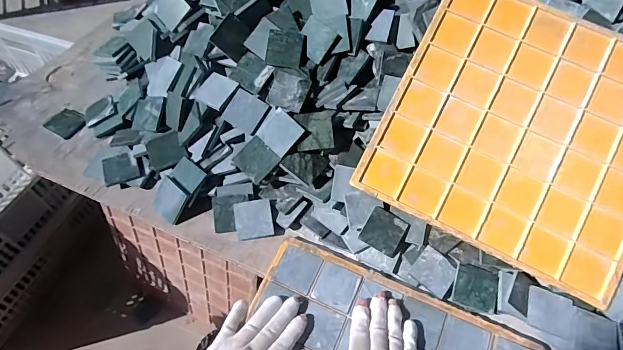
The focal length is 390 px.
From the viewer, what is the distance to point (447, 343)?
0.45 meters

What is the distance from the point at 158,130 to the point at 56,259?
58.3 centimetres

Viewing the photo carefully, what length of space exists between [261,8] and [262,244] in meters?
0.33

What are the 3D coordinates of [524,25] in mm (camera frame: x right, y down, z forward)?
(279, -196, 519)

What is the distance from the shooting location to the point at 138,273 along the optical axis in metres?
0.94

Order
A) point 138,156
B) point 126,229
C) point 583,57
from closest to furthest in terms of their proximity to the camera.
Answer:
point 583,57 < point 138,156 < point 126,229

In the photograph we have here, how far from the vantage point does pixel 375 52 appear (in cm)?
55.9

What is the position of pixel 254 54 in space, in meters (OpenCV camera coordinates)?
(-0.083, -0.175, 0.574)

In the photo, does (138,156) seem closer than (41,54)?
Yes

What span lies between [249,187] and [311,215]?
0.322 ft

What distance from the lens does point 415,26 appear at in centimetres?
55.8

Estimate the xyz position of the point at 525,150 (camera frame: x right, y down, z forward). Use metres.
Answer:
(0.271, -0.031, 0.500)

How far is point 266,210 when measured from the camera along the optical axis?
54.7 centimetres

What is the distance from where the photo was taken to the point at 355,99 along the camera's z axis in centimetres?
55.7

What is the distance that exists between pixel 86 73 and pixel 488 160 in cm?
68.3

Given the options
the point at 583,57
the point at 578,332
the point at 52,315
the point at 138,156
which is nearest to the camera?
the point at 578,332

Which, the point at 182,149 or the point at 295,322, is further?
the point at 182,149

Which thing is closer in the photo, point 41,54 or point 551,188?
point 551,188

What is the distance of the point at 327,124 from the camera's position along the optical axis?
54.0 centimetres

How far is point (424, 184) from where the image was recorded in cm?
50.6

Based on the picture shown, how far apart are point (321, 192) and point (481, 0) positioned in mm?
335

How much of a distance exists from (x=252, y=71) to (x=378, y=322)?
0.38m

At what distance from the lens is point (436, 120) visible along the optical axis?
51.9 centimetres
